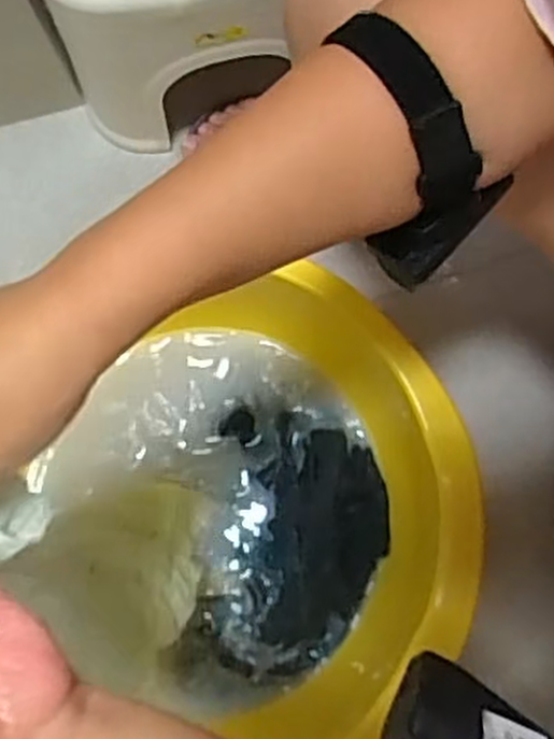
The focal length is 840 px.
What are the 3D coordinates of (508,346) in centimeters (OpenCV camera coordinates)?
(21.5, -2.5, 78.5)

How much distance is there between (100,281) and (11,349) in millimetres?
35

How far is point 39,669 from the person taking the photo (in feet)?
0.856

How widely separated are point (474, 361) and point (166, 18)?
409mm

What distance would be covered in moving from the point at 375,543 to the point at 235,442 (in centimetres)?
14.2

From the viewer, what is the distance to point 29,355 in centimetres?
28.5

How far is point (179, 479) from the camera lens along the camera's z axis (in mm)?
748

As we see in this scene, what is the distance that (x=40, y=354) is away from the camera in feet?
0.939

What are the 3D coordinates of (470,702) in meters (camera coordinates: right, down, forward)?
(0.066, 0.107, 0.310)

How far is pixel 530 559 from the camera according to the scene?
2.533ft

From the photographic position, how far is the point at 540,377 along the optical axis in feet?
2.582

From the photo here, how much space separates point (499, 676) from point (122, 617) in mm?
343

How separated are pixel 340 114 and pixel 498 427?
0.532m

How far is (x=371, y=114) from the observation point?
11.78 inches

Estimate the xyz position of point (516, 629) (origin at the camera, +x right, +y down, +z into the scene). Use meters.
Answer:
(0.202, 0.208, 0.756)

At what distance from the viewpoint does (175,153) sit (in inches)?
32.47

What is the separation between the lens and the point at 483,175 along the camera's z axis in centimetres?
32.8
